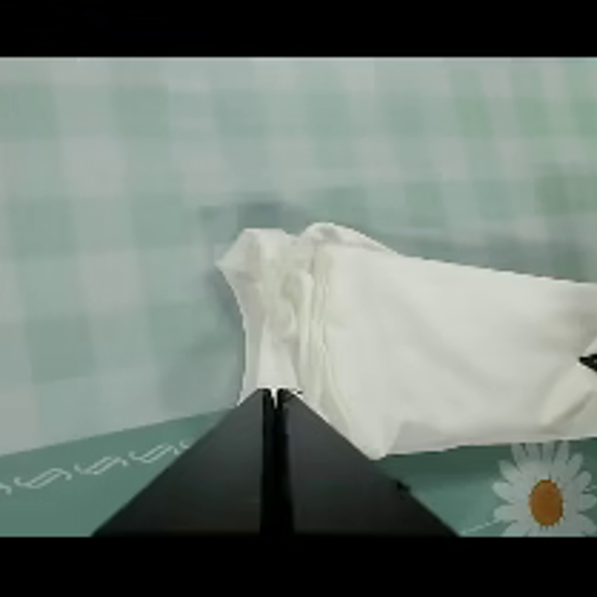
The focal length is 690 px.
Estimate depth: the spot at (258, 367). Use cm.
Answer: 48.1 centimetres.
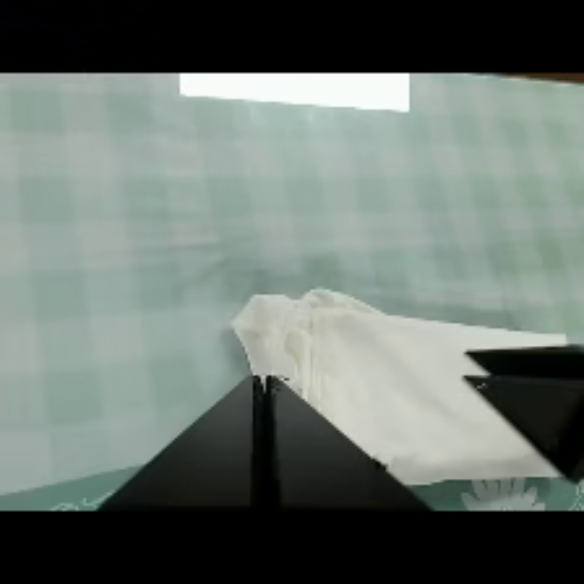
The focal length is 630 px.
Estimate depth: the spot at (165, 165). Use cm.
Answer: 53.7 centimetres.
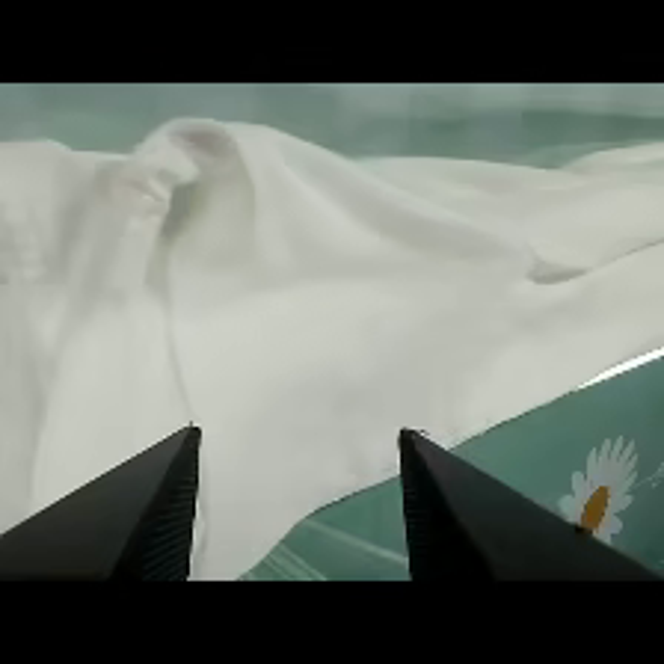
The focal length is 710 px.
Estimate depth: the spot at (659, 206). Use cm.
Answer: 46.1 centimetres.
